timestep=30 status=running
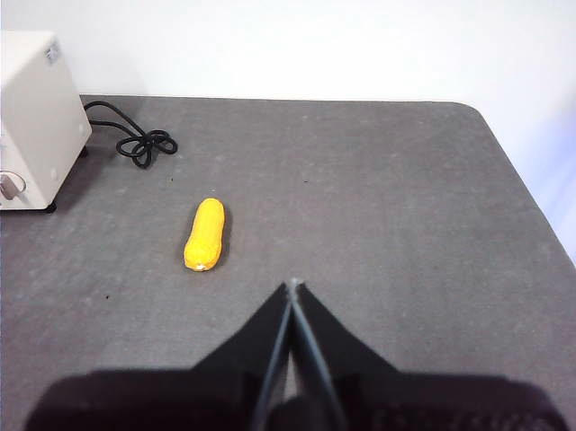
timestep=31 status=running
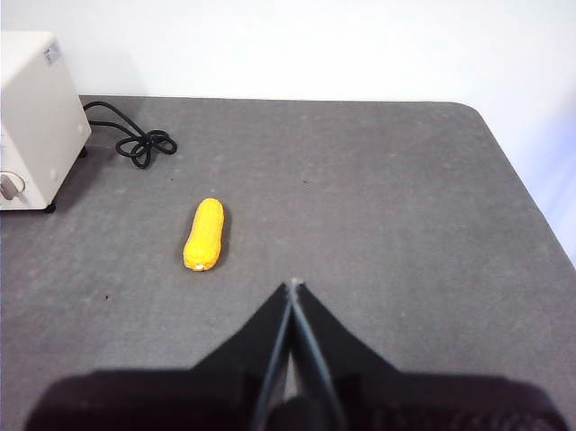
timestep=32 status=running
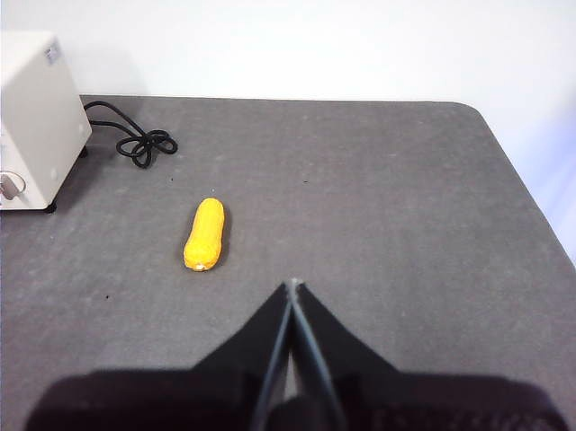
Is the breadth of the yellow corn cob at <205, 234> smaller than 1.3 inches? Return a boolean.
False
